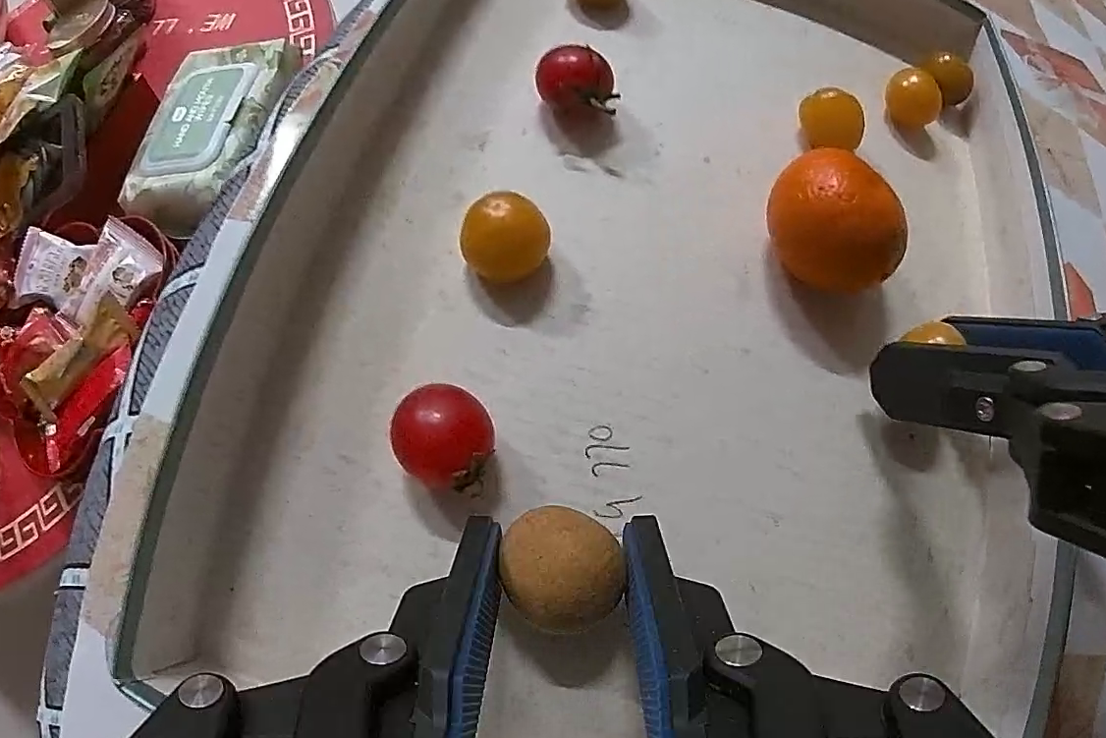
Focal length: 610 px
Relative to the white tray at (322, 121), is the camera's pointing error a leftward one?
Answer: No.
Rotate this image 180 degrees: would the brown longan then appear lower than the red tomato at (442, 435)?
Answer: No.
